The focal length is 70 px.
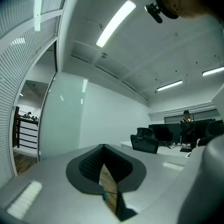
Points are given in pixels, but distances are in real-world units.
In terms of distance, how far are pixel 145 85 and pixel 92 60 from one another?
3.107m

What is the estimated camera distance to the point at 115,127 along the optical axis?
2342 mm

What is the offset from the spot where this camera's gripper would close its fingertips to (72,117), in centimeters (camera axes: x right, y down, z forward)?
(-86.3, 5.9, 116.1)

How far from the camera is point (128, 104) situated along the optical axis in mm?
3030

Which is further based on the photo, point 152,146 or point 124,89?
point 124,89

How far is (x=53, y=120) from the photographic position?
1034 millimetres

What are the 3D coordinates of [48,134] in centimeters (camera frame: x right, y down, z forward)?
(-126.8, 45.8, 92.9)

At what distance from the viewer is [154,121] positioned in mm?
4154

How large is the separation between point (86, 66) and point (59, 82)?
1.582 m

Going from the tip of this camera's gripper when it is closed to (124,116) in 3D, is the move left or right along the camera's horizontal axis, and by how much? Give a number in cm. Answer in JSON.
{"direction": "right", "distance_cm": 54.3}

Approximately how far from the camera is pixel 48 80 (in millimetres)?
1360

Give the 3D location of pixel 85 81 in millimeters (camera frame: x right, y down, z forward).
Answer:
(-696, -827, 1580)

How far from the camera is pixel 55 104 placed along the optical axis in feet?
3.572

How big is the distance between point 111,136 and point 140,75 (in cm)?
302.8

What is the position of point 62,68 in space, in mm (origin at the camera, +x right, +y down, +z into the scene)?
(-1435, -1334, 1403)

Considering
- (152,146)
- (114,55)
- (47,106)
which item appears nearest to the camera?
(152,146)

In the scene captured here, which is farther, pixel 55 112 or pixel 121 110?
pixel 121 110

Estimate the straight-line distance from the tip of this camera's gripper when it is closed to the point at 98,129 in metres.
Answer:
1.933

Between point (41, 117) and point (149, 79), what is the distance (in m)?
4.347

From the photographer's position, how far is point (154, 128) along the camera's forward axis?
1401mm

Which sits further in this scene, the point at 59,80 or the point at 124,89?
the point at 124,89

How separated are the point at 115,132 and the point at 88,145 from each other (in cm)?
104.0

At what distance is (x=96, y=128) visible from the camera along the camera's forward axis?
190.3 cm

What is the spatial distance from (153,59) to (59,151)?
382.9 cm

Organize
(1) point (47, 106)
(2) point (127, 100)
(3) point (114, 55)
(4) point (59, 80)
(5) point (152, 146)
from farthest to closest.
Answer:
(2) point (127, 100), (3) point (114, 55), (4) point (59, 80), (1) point (47, 106), (5) point (152, 146)

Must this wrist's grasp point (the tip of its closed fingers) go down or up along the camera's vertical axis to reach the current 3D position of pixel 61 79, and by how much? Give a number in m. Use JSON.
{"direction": "up", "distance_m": 0.850}

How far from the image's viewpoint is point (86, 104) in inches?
73.23
